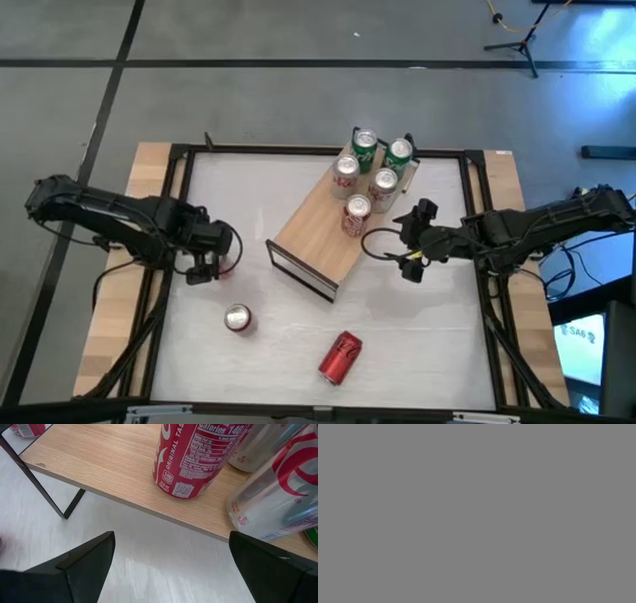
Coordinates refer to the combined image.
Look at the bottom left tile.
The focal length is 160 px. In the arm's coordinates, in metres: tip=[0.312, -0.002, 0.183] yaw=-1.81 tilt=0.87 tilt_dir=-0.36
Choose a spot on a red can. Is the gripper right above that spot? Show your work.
Red can: pixel (198, 458)
Where the gripper would land: (148, 577)
Gap right in the image: about 0.018 m
Gap up in the image: about 0.060 m
Image right, in the arm's axes = (cos(yaw), sin(yaw)) = (cos(-1.81), sin(-1.81)) = (-0.237, -0.972)
Image up, in the arm's axes = (-sin(yaw), cos(yaw)) = (0.972, -0.237)
Move = gap right * image right + gap up * image up = 0.018 * (-0.237, -0.972) + 0.060 * (0.972, -0.237) = (0.054, -0.032) m
Goal = tip + move = (0.312, -0.002) + (0.054, -0.032) = (0.366, -0.034) m
Length of the move = sqrt(0.054^2 + (-0.032)^2) = 0.063 m
Lined up (within 0.02 m)? 0.063 >= 0.02, so no
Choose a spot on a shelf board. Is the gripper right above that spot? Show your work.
Shelf board: pixel (110, 469)
Where the gripper would land: (148, 577)
Gap right in the image: about -0.061 m
Gap up in the image: about 0.092 m
Image right, in the arm's axes = (cos(yaw), sin(yaw)) = (cos(-1.81), sin(-1.81)) = (-0.237, -0.972)
Image up, in the arm's axes = (-sin(yaw), cos(yaw)) = (0.972, -0.237)
Move = gap right * image right + gap up * image up = -0.061 * (-0.237, -0.972) + 0.092 * (0.972, -0.237) = (0.104, 0.037) m
Goal = tip + move = (0.312, -0.002) + (0.104, 0.037) = (0.416, 0.035) m
Length of the move = sqrt(0.104^2 + 0.037^2) = 0.110 m
Lined up (within 0.02 m)? 0.110 >= 0.02, so no
